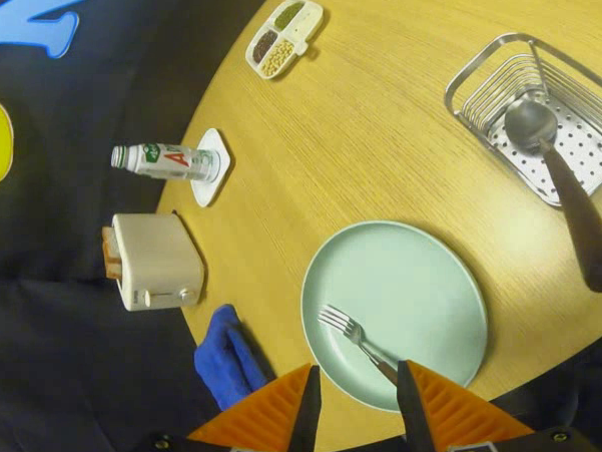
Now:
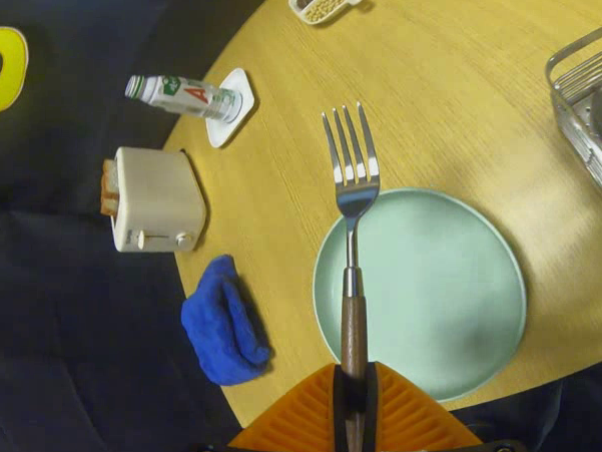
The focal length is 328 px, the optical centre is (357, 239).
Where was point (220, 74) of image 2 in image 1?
[196, 137]
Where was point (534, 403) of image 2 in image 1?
[552, 395]
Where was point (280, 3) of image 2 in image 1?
[239, 59]
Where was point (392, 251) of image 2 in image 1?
[363, 277]
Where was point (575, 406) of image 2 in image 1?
[595, 394]
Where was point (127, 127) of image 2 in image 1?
[119, 196]
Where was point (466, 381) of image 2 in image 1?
hidden
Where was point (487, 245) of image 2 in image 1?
[442, 261]
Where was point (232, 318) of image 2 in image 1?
[240, 359]
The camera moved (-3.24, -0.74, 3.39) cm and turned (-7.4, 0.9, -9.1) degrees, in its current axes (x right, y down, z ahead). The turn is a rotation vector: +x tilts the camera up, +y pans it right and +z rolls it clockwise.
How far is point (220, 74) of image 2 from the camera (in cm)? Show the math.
Same point in image 1: (196, 137)
Lens distortion: too large to triangulate
Depth by eye ≈ 55.5 cm
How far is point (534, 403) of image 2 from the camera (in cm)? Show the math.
Same point in image 1: (552, 395)
Lens distortion: too large to triangulate
Depth by eye ≈ 45.3 cm
